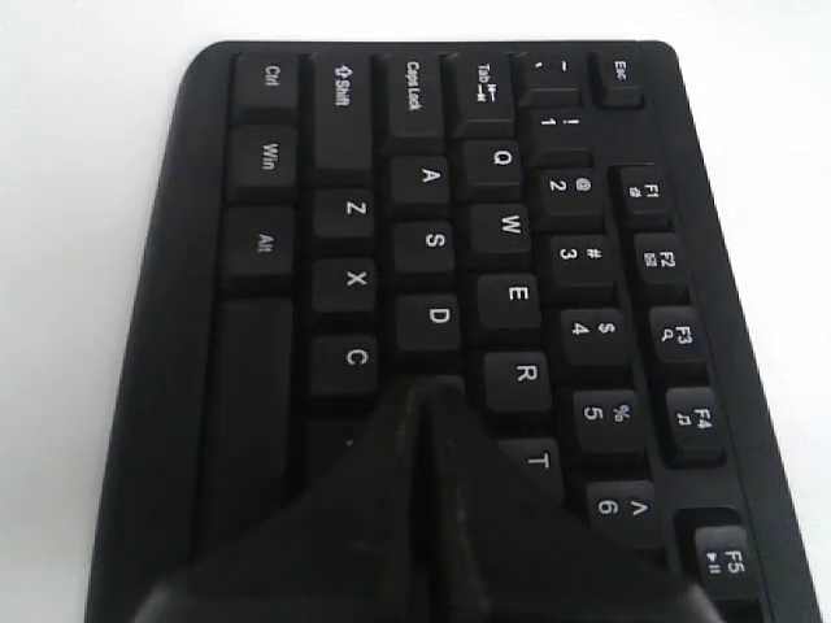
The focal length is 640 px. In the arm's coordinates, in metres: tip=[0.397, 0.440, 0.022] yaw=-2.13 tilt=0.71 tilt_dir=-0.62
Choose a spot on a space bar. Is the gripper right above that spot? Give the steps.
Space bar: at (247, 414)
Where the gripper would land: (416, 470)
Gap right in the picture ≈ -0.036 m
Gap up in the picture ≈ 0.010 m
Picture right, in the arm's axes = (cos(yaw), sin(yaw)) = (cos(-2.13), sin(-2.13)) = (-0.531, -0.848)
Picture up, in the arm's axes = (-sin(yaw), cos(yaw)) = (0.848, -0.531)
Move = gap right · picture right + gap up · picture up = -0.036 · (-0.531, -0.848) + 0.010 · (0.848, -0.531) = (0.028, 0.025) m
New position = tip + move = (0.397, 0.440) + (0.028, 0.025) = (0.425, 0.465) m
Length of the move = √(0.028² + 0.025²) = 0.038 m
Lined up (within 0.02 m)? 0.038 ≥ 0.02, so no
